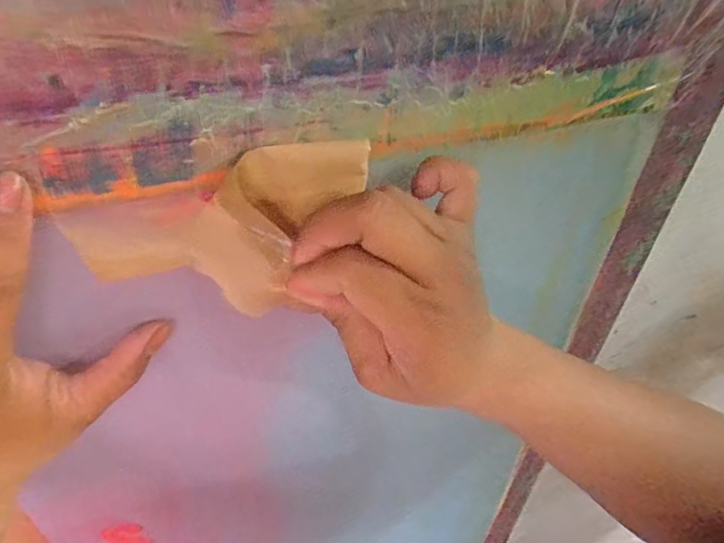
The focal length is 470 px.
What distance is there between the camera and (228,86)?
155mm

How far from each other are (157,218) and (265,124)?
5.6cm

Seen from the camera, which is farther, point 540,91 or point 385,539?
point 385,539

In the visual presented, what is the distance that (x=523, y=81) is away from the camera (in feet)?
0.651

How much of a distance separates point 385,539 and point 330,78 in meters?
0.427

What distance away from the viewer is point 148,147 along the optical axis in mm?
159

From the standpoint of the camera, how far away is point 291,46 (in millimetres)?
155

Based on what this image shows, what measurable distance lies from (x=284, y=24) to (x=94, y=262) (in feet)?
0.374

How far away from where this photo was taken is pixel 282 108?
0.167 meters

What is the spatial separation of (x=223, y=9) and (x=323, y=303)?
4.25 inches

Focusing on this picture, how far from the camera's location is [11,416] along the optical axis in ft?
0.570

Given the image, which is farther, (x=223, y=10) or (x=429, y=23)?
(x=429, y=23)

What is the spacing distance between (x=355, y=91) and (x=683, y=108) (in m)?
0.169

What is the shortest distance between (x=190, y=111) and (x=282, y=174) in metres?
0.041

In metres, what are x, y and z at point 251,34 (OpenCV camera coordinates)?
(-0.036, -0.077, 0.149)

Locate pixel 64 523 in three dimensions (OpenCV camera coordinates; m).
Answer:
(-0.173, 0.146, 0.256)

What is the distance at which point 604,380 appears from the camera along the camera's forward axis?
25.1cm

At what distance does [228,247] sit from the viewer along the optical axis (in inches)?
7.38

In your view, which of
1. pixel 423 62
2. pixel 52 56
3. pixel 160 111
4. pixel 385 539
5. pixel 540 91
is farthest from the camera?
pixel 385 539

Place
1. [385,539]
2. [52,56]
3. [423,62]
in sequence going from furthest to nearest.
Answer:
[385,539] → [423,62] → [52,56]

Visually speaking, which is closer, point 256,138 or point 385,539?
point 256,138

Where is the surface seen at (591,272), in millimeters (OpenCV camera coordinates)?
(139, 0, 300)

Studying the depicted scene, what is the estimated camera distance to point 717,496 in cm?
24.1
